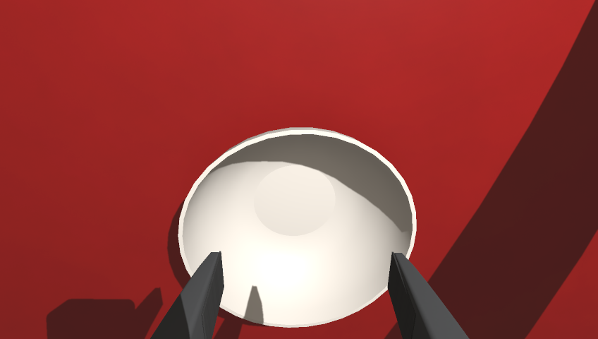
Input: Estimate the distance from the camera to the bowl at (x=298, y=225).
[A] 36.0cm
[B] 17.1cm
[C] 8.1cm
[D] 75.7cm
Output: A
Input: How much distance separates the camera from the surface at (x=10, y=326)?
[A] 23.8cm
[B] 64.6cm
[C] 14.4cm
[D] 39.2cm
Output: D
Input: When you look at this picture and think about how far things are from the camera, which would you say is nearer, the surface at (x=154, y=307) or the surface at (x=29, y=56)?
[A] the surface at (x=29, y=56)
[B] the surface at (x=154, y=307)
Output: A
Input: Camera distance of the surface at (x=555, y=86)?
[A] 55.3cm
[B] 18.9cm
[C] 32.3cm
Output: C
Input: Give me the range from the camera to the surface at (x=581, y=147).
[A] 35.0cm
[B] 16.6cm
Output: A
